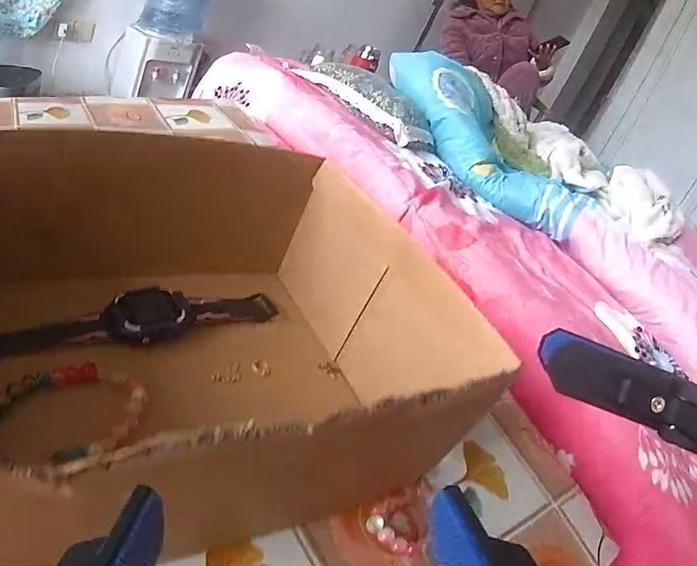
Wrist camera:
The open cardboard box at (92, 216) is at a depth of 29.9 cm.
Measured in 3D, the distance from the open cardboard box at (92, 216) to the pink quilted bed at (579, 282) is 64.6 cm.
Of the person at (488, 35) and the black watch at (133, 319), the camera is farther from the person.
